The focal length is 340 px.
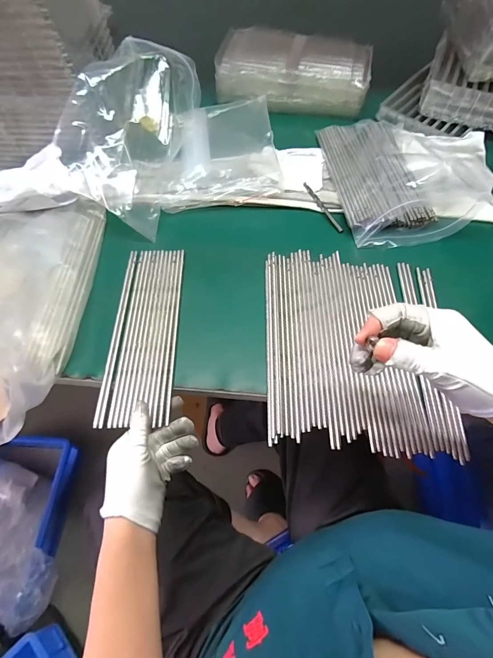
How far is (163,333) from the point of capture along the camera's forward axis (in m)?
0.440

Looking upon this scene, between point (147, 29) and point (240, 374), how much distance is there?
1.058 metres

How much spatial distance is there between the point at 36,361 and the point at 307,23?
1.064 metres

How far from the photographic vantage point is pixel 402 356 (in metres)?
0.250

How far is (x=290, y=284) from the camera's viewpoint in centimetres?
46.9

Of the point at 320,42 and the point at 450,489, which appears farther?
the point at 450,489

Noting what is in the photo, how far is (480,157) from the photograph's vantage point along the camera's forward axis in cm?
58.3

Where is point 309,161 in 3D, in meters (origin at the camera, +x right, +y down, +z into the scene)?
(0.108, -0.286, 0.584)

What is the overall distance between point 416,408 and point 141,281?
1.252 ft

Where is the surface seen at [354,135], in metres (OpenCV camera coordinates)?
(0.191, -0.340, 0.600)

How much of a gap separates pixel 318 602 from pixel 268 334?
26.9 centimetres

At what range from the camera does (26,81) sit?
452mm

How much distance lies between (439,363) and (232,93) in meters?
0.635

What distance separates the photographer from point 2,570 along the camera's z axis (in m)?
0.828

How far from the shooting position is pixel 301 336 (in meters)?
0.432

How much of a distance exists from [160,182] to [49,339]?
0.955 feet

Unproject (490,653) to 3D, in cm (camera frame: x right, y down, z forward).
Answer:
(11.7, 15.5, 16.4)

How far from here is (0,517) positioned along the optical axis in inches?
34.10

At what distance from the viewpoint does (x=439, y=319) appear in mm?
260

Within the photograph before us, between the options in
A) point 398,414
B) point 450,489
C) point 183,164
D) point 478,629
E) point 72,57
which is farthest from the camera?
point 450,489

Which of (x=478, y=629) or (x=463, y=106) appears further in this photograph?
(x=463, y=106)

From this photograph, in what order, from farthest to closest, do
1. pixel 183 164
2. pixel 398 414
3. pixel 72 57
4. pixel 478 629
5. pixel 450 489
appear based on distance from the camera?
pixel 450 489
pixel 183 164
pixel 72 57
pixel 398 414
pixel 478 629

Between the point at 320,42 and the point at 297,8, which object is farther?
the point at 297,8
